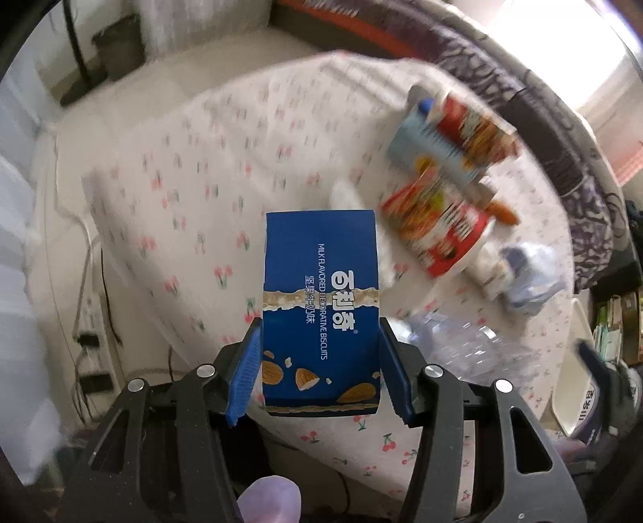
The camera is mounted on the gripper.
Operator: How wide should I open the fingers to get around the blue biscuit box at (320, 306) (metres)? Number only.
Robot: 0.052
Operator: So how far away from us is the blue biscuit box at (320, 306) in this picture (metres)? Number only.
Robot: 0.108
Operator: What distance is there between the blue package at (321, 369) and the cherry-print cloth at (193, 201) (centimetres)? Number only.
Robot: 17.3
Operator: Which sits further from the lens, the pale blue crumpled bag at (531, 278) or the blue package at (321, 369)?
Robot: pale blue crumpled bag
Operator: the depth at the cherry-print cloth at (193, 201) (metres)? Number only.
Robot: 0.190
